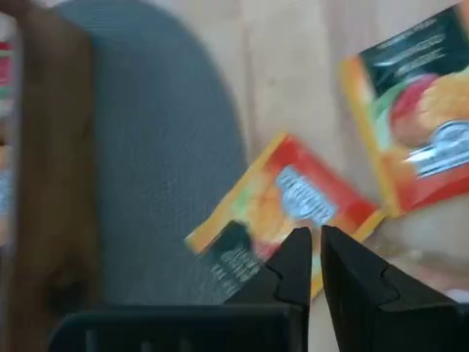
fingertip-nearest of the brown wooden tray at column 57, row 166, the orange-yellow tea sachet: The orange-yellow tea sachet
